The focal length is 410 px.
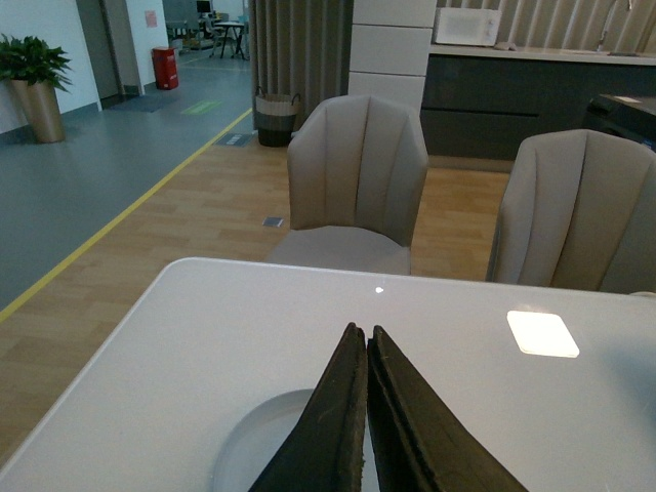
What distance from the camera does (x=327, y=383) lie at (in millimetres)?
77

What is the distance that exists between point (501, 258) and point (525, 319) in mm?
489

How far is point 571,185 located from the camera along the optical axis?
110.3 centimetres

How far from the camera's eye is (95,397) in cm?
50.7

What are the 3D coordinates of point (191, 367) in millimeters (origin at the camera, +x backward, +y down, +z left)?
(-555, 158, 185)

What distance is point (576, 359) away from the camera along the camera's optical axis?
58.8cm

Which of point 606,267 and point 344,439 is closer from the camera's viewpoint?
point 344,439

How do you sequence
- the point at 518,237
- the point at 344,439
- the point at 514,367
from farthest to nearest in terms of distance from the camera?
the point at 518,237, the point at 514,367, the point at 344,439

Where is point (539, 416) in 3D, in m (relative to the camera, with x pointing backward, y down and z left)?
(-0.499, 0.204, -0.262)

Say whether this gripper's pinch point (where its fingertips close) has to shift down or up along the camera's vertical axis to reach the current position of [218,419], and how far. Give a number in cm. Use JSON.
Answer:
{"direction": "down", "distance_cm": 17.7}

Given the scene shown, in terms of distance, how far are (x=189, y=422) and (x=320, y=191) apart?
1030 millimetres

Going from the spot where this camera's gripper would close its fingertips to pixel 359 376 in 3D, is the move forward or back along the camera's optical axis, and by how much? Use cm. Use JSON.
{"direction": "back", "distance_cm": 2.3}

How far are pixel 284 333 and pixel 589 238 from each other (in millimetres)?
973

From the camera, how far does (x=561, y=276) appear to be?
48.02 inches

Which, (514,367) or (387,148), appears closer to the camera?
(514,367)

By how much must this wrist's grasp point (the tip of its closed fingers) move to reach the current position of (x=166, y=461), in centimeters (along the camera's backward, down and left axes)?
(-33.1, 20.3, 18.0)

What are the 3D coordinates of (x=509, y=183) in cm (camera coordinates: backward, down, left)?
(-108.6, -17.9, -48.8)

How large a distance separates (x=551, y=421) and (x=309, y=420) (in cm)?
53.9

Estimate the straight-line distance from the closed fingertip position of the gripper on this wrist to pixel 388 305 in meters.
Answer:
0.60

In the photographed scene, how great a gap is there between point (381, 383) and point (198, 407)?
477mm

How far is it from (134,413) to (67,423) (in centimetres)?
7.5

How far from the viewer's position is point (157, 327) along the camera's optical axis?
62.4 cm

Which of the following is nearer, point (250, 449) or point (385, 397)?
point (385, 397)

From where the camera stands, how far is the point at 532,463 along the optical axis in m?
0.45

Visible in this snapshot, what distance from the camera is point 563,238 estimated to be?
3.821ft

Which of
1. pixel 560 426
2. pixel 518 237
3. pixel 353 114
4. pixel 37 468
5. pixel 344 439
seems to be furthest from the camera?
pixel 353 114

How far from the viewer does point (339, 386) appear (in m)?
0.08
